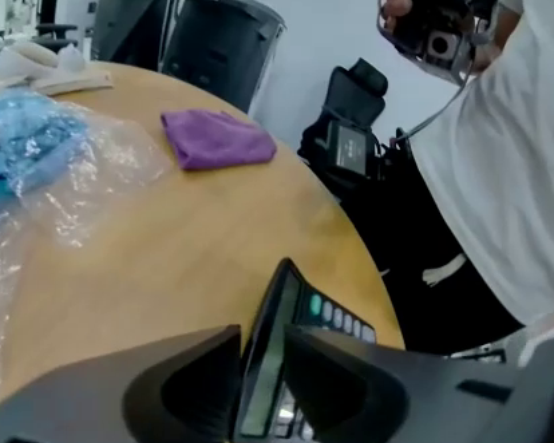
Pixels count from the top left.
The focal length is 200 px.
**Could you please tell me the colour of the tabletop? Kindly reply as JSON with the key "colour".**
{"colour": "light brown"}

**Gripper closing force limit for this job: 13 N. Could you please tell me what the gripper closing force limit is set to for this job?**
It is 13 N.

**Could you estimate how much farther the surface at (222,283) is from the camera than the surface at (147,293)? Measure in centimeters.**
Roughly 3.5 centimetres.

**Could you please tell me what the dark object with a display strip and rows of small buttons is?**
It is a calculator.

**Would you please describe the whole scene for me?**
A rounded wooden table holds a folded cloth, a calculator between the gripper's jaws, and some clear plastic packaging with blue material. A person in a white top stands to the right holding a device, and dark chairs can be seen in the background.

